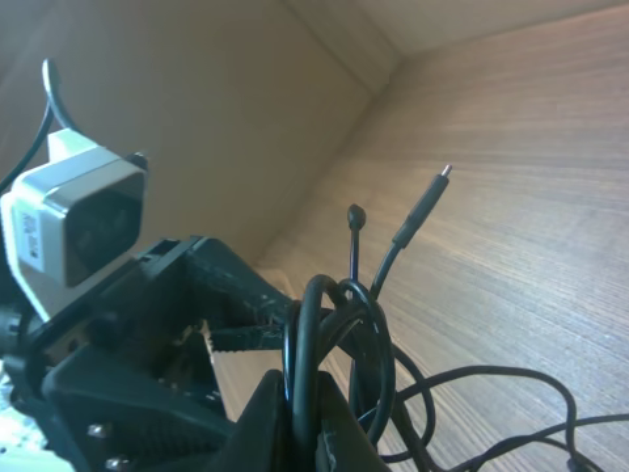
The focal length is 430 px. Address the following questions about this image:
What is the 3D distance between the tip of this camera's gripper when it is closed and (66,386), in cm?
9.9

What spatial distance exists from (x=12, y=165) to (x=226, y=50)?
48.1 cm

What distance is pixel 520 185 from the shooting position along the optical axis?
0.507 meters

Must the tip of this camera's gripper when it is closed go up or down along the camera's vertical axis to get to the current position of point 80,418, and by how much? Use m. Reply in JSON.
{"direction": "down", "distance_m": 0.032}

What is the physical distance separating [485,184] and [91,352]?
0.512 metres

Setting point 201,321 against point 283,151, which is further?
point 283,151

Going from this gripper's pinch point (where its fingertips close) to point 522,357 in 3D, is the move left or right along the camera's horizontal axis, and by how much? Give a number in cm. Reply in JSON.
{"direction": "right", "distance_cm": 19.3}

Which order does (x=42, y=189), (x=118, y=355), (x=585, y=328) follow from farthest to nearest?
(x=585, y=328), (x=118, y=355), (x=42, y=189)

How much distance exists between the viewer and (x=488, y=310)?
1.469ft

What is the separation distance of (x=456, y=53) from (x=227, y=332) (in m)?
0.766

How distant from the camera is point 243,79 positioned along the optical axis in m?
0.879

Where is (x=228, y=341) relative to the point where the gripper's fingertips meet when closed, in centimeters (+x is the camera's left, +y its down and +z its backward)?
(4.3, 2.2, -13.1)

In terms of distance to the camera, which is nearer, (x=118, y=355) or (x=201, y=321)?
(x=118, y=355)

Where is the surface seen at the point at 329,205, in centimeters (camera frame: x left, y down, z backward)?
(-2.9, -6.2, -85.7)

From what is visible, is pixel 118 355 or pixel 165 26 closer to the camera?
pixel 118 355

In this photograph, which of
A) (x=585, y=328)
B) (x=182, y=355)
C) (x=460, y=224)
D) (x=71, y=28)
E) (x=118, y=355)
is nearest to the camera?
(x=118, y=355)

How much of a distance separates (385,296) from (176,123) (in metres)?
0.570

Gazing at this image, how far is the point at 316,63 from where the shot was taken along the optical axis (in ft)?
2.985

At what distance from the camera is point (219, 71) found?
863mm

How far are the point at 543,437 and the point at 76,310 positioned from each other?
0.354 m

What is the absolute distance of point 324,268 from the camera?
2.426ft

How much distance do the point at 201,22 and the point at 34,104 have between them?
358mm

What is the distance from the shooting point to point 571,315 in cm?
38.0

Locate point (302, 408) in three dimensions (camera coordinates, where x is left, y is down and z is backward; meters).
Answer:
(0.002, 0.031, -0.076)

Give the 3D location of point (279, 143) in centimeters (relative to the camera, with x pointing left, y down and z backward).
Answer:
(7.7, -20.3, -93.1)

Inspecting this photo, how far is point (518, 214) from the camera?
48.7cm

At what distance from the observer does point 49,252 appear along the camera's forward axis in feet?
0.485
